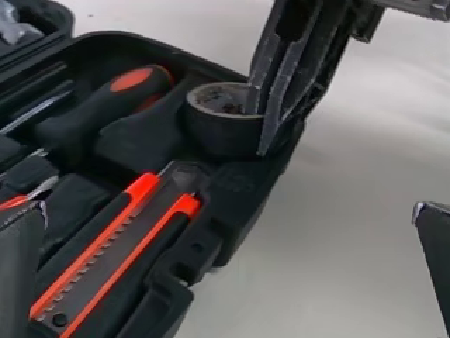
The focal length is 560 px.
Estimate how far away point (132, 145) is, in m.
0.242
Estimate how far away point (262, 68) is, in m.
0.241
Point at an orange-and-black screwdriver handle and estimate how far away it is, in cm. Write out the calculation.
Position in the image: (83, 296)
Endpoints: (61, 275), (120, 322)
Span in pixels = √((120 - 61)² + (322 - 275)²) = 75 px
Real span ≈ 2.6 cm
Distance from the camera = focal length × real span / span in pixels = 560 × 2.6 / 75 = 19.4 cm
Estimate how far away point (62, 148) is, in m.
0.236
